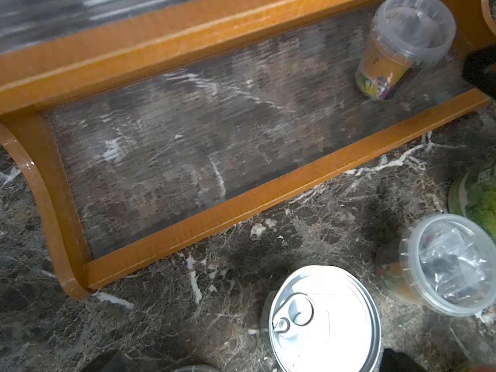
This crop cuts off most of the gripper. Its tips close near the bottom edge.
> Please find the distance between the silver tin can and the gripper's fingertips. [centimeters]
9.4 cm.
